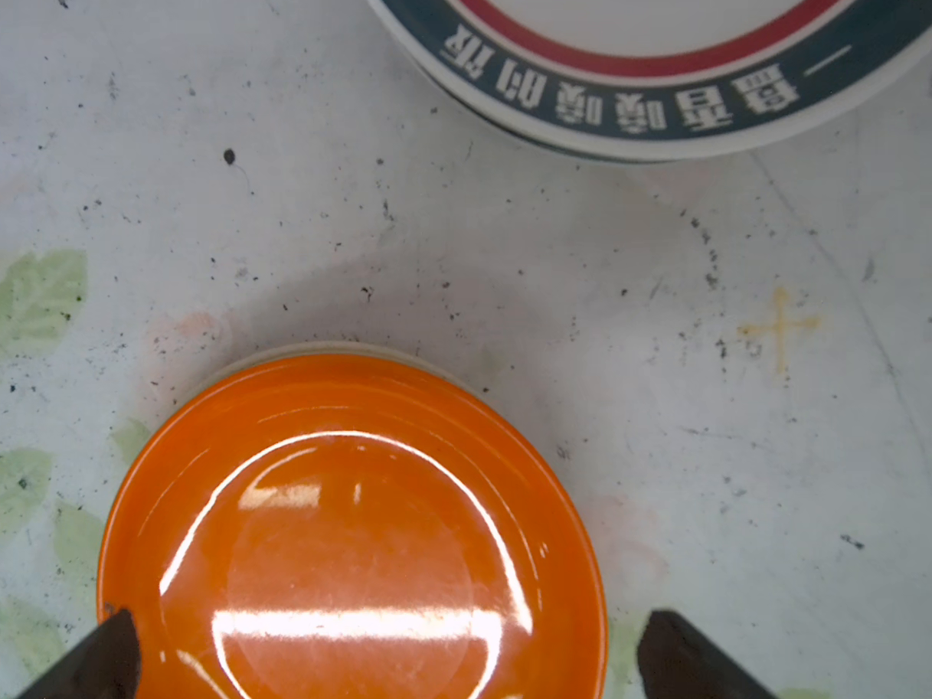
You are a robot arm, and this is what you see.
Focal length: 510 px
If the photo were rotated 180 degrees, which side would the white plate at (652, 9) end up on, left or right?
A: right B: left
B: left
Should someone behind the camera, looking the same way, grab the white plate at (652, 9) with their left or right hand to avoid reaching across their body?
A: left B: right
B: right
